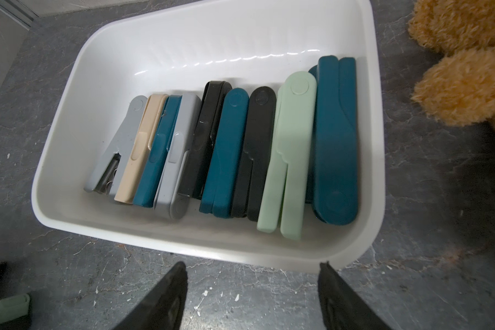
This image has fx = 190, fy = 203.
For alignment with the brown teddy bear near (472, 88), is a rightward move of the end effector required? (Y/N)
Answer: Y
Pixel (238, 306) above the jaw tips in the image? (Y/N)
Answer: N
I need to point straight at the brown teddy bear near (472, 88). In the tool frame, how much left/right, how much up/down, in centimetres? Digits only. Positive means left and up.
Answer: [-15.0, +7.5]
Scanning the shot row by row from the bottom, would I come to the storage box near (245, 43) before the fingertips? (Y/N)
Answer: N
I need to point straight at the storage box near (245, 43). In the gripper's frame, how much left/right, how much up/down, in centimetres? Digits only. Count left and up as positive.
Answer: [+1.4, +11.3]
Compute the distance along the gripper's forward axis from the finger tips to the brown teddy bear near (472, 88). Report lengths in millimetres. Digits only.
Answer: 76
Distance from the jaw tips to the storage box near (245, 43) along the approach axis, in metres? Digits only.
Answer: 0.215
